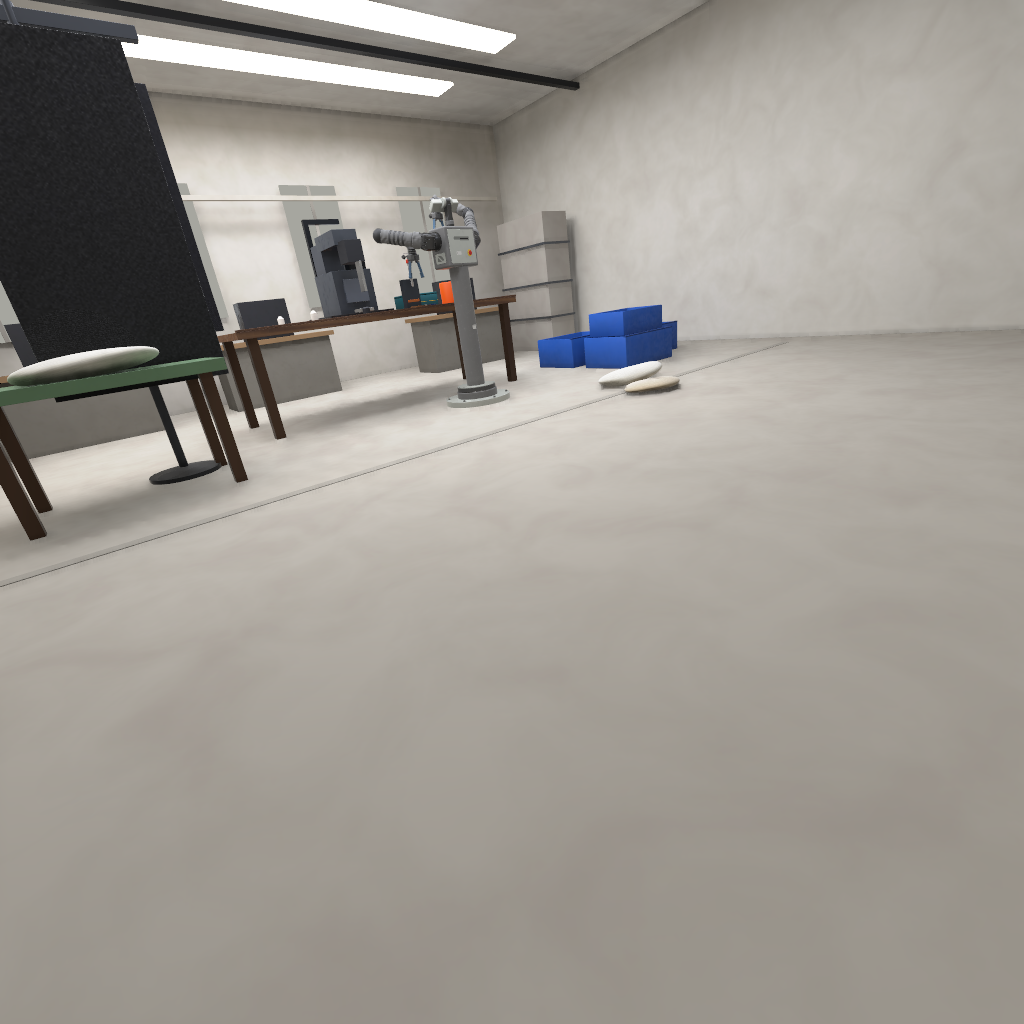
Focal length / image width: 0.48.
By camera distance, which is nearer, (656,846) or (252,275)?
(656,846)

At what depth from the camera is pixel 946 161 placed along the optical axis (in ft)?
13.803

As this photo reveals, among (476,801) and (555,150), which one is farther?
(555,150)

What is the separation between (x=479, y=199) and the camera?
7.726 m

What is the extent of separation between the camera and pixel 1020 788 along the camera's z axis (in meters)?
0.736

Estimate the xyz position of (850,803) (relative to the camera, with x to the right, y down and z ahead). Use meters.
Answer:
(0.493, 0.425, 0.747)

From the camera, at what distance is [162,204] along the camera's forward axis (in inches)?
109.93

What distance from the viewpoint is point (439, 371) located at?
22.065 ft

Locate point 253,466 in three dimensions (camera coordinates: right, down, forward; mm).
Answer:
(-1603, -282, 3182)

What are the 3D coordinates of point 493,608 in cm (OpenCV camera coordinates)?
(-4.9, 25.4, 134.8)

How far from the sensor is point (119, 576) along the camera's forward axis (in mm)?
1860

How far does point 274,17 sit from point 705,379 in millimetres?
4832

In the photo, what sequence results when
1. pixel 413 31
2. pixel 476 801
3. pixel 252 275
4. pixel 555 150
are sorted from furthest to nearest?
pixel 555 150
pixel 252 275
pixel 413 31
pixel 476 801

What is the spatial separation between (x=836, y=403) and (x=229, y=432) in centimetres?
330.9

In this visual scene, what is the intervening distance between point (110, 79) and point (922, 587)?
4013 millimetres

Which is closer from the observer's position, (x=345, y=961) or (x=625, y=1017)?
(x=625, y=1017)

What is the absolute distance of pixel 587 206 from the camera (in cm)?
701.9

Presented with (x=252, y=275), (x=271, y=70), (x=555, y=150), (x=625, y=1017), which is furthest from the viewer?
(x=555, y=150)

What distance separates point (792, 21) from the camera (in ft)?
15.337

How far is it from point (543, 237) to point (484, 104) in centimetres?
198.1

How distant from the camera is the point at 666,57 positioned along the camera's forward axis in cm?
560.8

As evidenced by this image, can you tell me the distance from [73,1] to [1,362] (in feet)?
10.762

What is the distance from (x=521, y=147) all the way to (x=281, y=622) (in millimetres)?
8405
